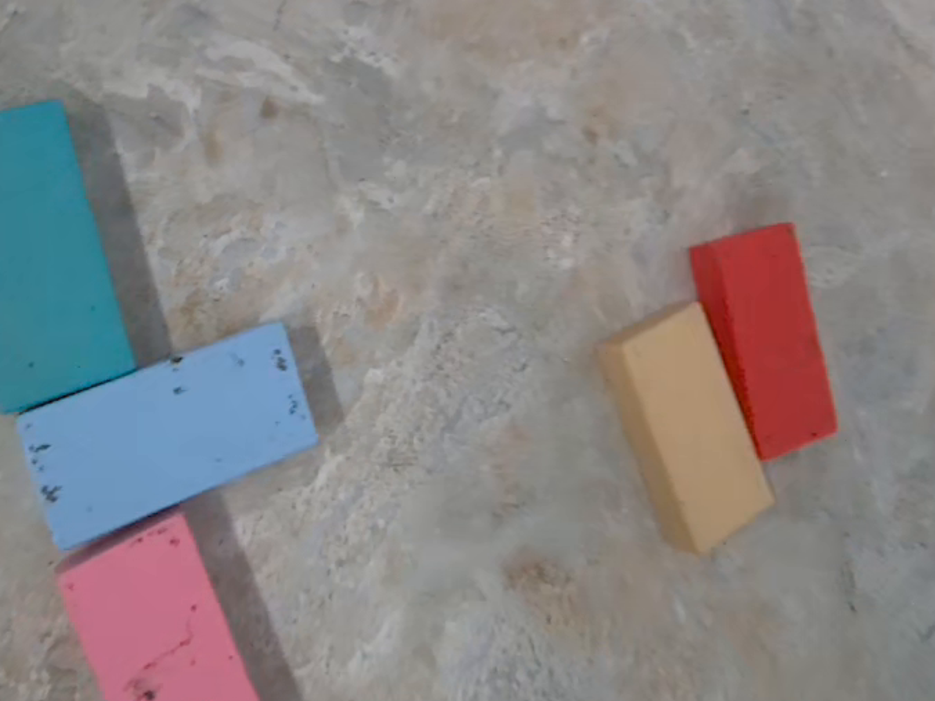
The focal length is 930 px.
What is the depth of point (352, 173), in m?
0.24
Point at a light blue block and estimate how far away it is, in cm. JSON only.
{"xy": [206, 415], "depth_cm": 21.0}
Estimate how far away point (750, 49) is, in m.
0.29
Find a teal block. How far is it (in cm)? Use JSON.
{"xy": [3, 173], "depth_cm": 19.9}
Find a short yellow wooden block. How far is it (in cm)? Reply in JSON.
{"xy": [667, 375], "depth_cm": 25.8}
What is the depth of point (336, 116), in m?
0.24
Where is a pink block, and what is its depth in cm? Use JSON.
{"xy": [141, 600], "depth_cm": 20.2}
